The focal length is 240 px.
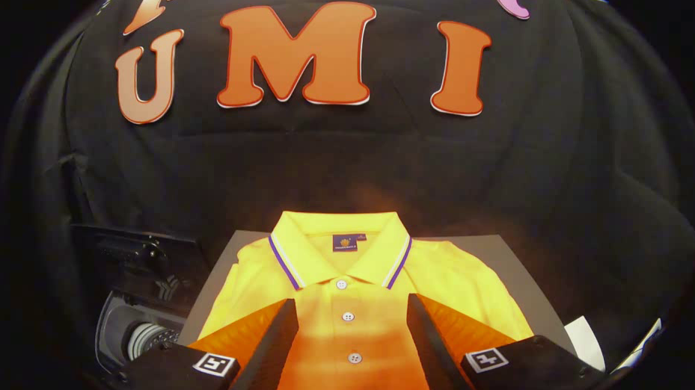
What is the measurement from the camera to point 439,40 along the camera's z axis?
0.45 metres

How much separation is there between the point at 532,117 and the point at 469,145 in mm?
252

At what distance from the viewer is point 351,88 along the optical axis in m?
0.52

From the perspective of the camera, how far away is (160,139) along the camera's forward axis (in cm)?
54.6

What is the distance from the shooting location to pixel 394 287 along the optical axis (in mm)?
204

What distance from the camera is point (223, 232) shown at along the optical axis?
2.359 feet

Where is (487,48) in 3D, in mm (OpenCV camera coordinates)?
(362, -448, 451)

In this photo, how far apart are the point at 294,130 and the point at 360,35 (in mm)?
307

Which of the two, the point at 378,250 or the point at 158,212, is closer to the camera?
the point at 378,250

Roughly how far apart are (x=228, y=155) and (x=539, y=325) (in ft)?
2.37

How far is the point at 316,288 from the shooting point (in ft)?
0.67

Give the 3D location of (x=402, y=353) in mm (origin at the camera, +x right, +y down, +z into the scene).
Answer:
(41, 134, 143)

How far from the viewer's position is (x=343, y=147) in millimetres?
591

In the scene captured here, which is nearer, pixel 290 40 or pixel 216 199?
pixel 290 40

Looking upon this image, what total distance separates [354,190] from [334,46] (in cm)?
42.4

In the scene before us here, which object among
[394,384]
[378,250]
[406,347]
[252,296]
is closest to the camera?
[394,384]

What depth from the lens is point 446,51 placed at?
0.47m

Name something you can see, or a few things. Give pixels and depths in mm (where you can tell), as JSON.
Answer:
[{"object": "dark washing machine", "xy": [140, 314]}, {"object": "folded yellow polo shirt", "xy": [346, 299], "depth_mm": 191}]
